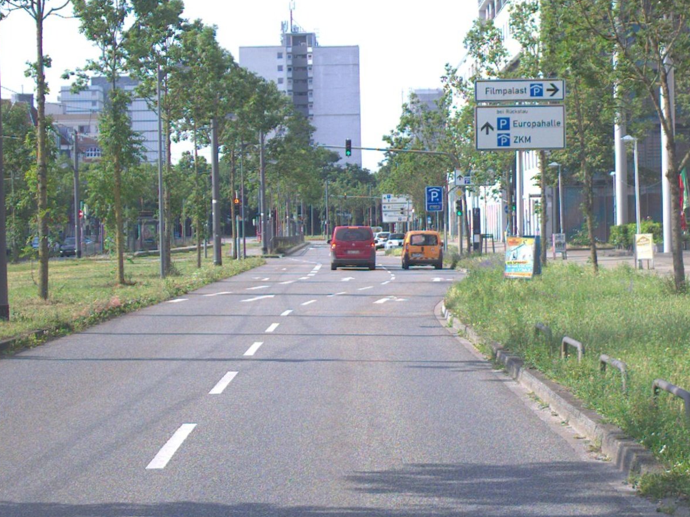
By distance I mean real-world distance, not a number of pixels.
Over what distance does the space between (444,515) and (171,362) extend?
42.4ft

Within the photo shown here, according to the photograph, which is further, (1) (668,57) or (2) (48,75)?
(1) (668,57)

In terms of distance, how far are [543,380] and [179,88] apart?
140 ft

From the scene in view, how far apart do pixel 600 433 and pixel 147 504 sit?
4596 millimetres

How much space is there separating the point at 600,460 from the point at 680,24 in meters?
25.7

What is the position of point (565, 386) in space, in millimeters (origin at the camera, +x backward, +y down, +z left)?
(-18379, 1173, -2040)

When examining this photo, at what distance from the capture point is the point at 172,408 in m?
17.6

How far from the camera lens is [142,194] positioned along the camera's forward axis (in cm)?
5005

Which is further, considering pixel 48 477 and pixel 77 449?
pixel 77 449

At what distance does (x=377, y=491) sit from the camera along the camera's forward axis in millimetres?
12116

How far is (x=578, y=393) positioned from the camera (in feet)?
57.8

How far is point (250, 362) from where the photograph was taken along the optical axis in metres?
23.9

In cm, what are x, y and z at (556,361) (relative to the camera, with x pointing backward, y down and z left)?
(-1990, 102, -212)

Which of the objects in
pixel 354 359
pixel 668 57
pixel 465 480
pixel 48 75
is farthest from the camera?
pixel 668 57

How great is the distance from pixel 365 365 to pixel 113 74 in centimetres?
2729

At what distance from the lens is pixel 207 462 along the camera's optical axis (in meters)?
13.5

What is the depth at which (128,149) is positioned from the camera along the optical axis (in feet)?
164

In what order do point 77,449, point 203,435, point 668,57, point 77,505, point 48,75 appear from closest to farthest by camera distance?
point 77,505 < point 77,449 < point 203,435 < point 48,75 < point 668,57

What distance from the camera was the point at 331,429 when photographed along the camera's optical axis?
15.8 metres

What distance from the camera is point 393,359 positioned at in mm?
24762

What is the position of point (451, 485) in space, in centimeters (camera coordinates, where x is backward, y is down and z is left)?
(-1245, 141, -67)

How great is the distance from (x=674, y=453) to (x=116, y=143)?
38.1 m

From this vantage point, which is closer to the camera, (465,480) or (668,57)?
(465,480)
